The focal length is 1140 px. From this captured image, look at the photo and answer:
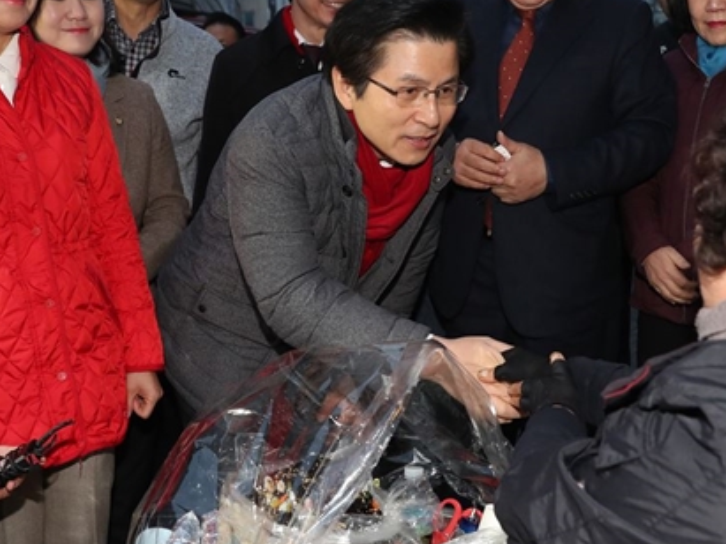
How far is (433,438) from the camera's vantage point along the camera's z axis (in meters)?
2.17

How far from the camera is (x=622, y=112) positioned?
341 cm

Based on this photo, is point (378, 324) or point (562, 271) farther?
point (562, 271)

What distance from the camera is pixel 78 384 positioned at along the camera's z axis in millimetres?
2787

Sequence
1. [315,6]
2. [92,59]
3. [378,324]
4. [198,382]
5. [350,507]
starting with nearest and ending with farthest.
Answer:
[350,507]
[378,324]
[198,382]
[92,59]
[315,6]

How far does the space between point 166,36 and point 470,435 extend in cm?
264

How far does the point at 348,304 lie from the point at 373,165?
1.23 ft

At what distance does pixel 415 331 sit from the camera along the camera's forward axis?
8.01ft

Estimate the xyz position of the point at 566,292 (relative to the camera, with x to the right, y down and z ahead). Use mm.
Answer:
(622, 62, 3454)

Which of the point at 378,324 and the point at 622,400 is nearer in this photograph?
the point at 622,400

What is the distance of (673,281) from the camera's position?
10.9 ft

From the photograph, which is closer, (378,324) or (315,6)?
(378,324)

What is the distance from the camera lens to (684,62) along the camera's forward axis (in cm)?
359

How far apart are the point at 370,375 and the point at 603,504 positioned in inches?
29.6

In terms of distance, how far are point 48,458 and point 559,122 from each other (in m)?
1.74

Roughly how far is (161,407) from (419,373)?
163 cm

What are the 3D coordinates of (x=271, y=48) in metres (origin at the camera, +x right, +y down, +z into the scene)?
(-0.34, -0.82, 4.22)

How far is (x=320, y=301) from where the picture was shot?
256cm

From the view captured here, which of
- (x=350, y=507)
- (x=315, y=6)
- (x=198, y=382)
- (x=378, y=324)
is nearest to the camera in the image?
(x=350, y=507)

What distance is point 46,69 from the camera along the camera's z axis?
2.85 m

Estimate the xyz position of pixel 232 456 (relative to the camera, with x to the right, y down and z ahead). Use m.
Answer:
(-0.23, 0.33, 2.07)

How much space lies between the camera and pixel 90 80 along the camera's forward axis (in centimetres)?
298

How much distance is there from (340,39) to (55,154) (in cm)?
74
